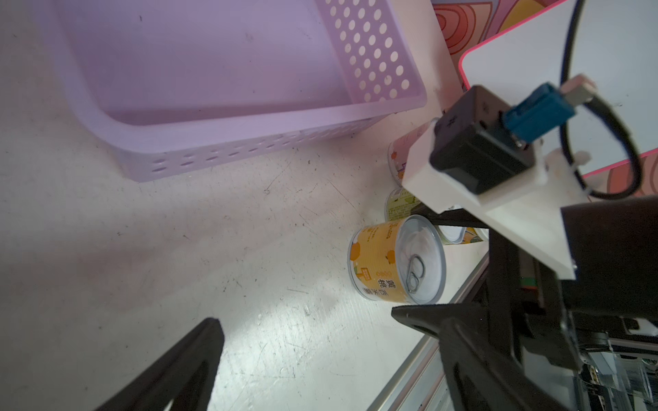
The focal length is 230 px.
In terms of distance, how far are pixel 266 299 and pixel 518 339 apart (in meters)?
0.16

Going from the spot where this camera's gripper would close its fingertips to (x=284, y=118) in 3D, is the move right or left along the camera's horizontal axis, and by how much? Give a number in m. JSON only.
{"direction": "left", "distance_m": 0.024}

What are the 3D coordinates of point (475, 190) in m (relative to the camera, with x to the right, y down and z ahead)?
(0.067, -0.005, 0.106)

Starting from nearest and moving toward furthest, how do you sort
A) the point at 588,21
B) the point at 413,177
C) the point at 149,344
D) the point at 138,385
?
1. the point at 138,385
2. the point at 413,177
3. the point at 149,344
4. the point at 588,21

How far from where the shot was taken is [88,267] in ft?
0.41

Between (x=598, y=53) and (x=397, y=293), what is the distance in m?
0.51

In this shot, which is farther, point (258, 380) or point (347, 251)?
point (347, 251)

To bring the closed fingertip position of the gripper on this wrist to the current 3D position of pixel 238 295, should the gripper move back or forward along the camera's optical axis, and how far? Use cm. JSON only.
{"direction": "forward", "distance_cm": 6.9}

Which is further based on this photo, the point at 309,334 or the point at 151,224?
the point at 309,334

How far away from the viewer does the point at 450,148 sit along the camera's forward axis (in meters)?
0.10

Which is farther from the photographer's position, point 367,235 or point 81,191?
point 367,235

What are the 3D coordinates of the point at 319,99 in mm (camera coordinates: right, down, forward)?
(-11, -105, 253)

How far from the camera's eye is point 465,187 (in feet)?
0.35

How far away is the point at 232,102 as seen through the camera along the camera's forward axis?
0.631ft

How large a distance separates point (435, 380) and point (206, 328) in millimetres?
284

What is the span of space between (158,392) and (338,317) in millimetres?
161

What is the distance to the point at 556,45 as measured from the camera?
0.39 meters

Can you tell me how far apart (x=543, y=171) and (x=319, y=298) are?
172 millimetres

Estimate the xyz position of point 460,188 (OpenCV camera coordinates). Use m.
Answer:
(0.059, -0.006, 0.105)

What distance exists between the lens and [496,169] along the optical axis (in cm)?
9.4

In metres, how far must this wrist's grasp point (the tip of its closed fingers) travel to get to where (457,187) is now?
0.08

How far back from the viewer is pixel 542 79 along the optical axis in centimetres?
39.6

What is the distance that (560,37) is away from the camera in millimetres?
385

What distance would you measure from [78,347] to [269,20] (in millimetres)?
278

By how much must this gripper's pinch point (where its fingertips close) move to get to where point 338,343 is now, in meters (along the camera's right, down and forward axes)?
(0.007, 0.067, 0.108)

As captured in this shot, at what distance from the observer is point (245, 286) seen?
16.8 centimetres

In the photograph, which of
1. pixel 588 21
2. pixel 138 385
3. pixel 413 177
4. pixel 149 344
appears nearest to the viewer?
pixel 138 385
